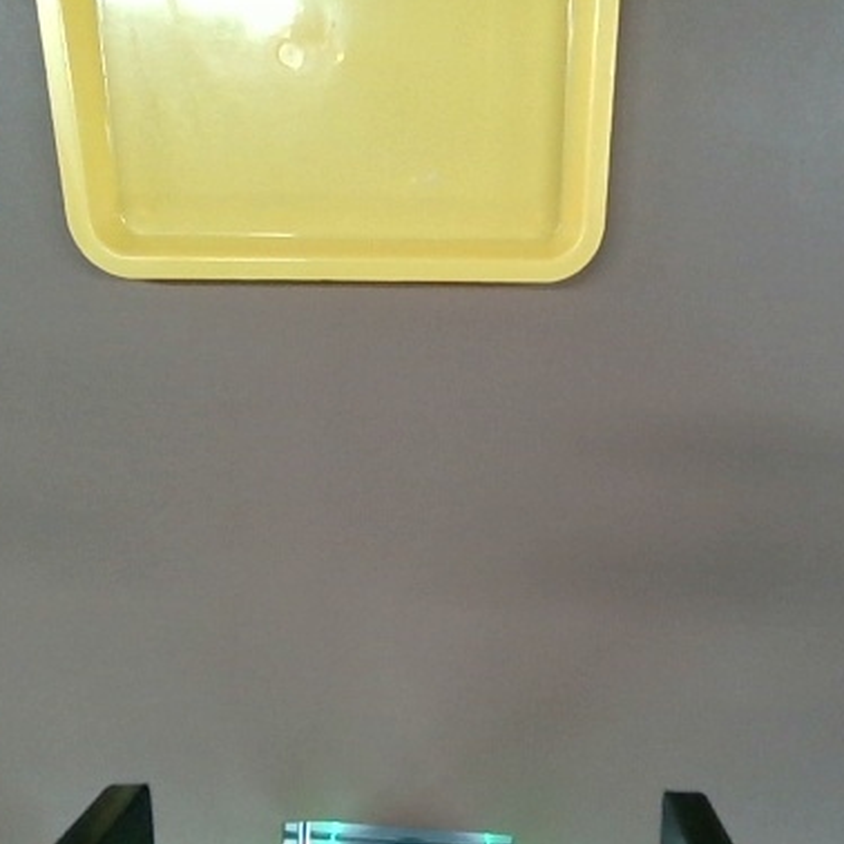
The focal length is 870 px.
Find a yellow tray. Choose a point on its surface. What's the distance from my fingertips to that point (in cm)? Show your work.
Where the fingertips would meet: at (415, 807), depth ≈ 16.4 cm
Yellow tray: at (338, 110), depth ≈ 53.8 cm
Forward = object depth - fingertip depth = 53.8 - 16.4 = 37.4 cm
Right of the fingertips ≈ -7.3 cm
Down from the fingertips ≈ -29.9 cm
Total distance = √(forward² + right² + down²) = √(37.4² + (-7.3)² + (-29.9)²) = 48.4 cm
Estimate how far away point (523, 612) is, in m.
0.660
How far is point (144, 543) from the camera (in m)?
0.632
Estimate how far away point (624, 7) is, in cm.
52.2
